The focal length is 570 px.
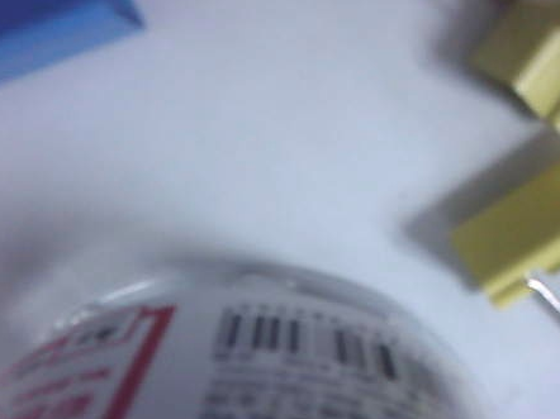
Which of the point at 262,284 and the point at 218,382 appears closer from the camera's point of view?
the point at 218,382

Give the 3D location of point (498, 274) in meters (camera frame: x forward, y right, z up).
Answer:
(0.077, 0.030, -0.009)

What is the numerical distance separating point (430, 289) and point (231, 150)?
39 millimetres

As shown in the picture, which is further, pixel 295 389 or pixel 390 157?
pixel 390 157

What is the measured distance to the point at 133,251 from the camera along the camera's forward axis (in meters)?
0.092

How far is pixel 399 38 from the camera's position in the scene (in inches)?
3.16

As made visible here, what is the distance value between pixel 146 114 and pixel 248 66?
0.016 m

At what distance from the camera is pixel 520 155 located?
3.33 inches

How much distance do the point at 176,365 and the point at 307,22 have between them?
0.048 metres

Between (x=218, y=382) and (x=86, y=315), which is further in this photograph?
(x=86, y=315)

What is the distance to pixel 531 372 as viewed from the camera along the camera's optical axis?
9.6 cm

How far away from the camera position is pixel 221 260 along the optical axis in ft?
0.300

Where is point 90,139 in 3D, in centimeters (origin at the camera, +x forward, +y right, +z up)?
(8.6, -2.7, 1.0)

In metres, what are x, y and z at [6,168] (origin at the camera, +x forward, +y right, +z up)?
(0.088, -0.039, 0.006)

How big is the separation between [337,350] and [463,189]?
0.033 metres

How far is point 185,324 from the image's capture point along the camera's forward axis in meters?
0.074

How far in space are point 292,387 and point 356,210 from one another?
0.108ft

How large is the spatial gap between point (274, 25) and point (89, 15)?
0.077 ft

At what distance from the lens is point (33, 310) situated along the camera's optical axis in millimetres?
95

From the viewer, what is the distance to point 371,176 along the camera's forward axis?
0.086 metres

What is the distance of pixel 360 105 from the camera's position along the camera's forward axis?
83 mm
